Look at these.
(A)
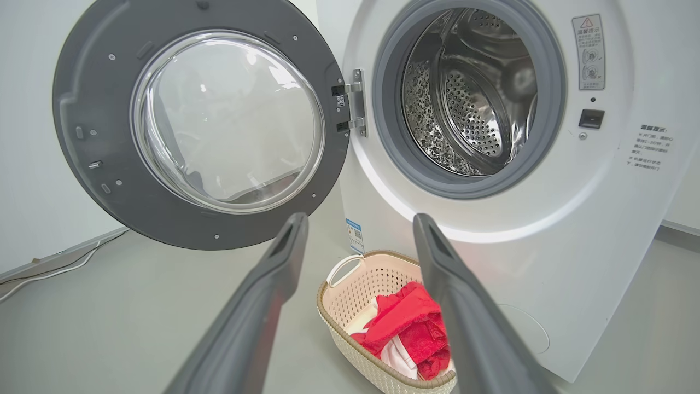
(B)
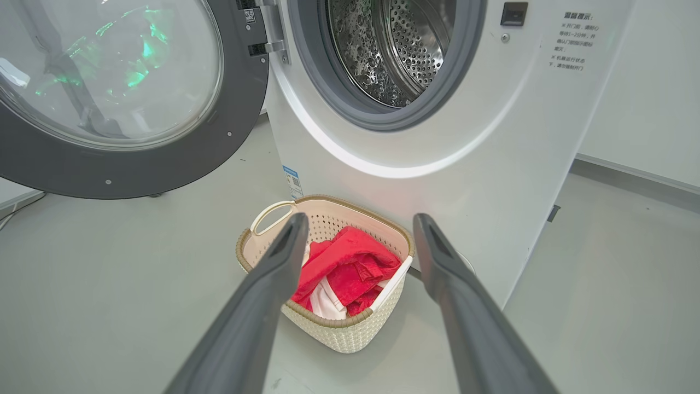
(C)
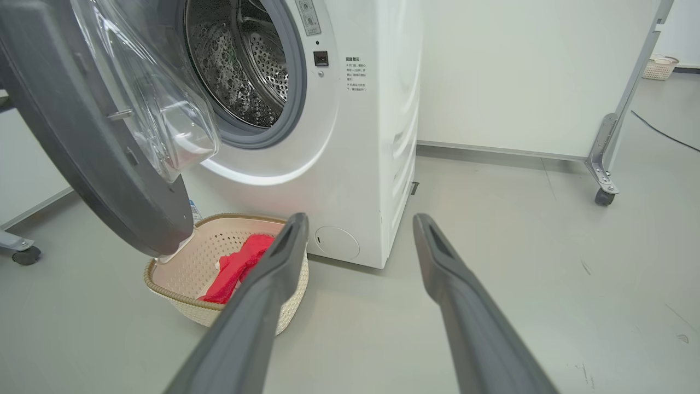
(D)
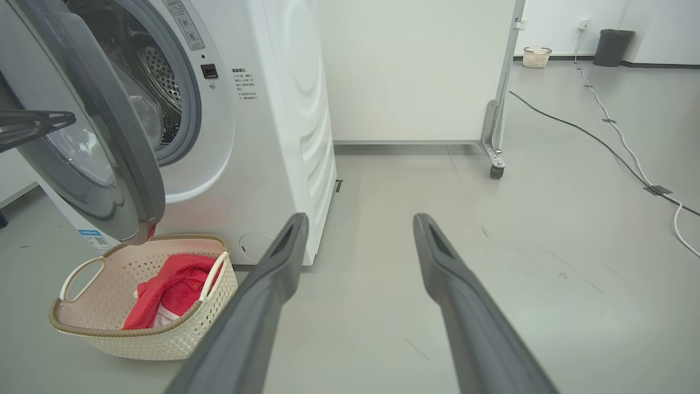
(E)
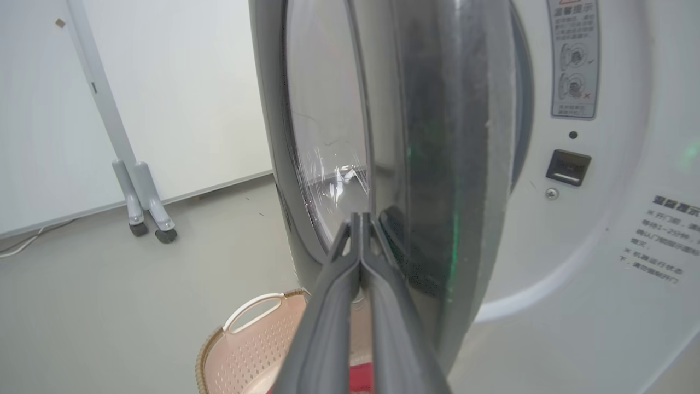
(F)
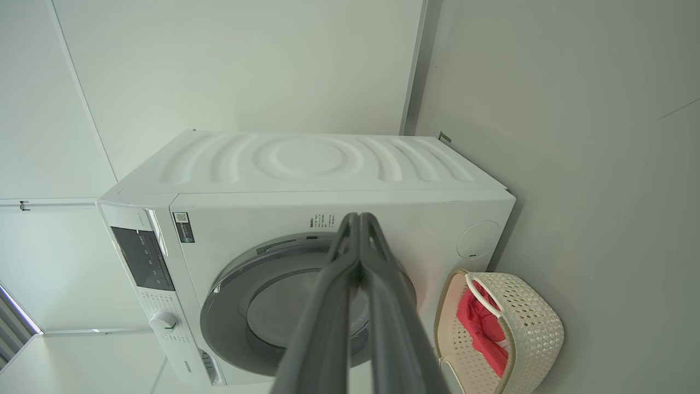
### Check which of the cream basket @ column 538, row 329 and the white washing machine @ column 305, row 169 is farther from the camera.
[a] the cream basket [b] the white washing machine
[b] the white washing machine

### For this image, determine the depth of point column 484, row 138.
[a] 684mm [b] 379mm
[a] 684mm

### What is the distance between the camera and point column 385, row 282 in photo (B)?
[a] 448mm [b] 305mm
[a] 448mm

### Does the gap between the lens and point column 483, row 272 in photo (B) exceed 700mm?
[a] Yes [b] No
[b] No

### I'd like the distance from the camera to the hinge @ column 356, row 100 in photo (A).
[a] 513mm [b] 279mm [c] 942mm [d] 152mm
[a] 513mm

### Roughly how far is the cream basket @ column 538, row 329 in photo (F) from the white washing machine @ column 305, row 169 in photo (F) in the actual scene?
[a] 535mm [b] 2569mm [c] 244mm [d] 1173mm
[a] 535mm

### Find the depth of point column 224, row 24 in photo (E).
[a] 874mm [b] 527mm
[a] 874mm

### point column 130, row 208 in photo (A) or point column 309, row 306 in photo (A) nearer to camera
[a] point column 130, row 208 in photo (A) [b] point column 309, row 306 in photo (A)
[a] point column 130, row 208 in photo (A)

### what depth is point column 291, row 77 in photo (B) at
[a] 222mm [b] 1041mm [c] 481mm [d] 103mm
[c] 481mm

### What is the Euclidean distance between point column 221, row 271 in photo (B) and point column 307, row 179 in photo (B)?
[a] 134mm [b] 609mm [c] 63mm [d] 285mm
[d] 285mm

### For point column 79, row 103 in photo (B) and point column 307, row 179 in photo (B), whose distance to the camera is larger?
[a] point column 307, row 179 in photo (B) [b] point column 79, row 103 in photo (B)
[a] point column 307, row 179 in photo (B)

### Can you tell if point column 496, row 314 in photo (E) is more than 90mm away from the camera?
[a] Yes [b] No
[a] Yes

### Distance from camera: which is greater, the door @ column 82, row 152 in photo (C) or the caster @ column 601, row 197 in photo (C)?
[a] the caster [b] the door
[a] the caster

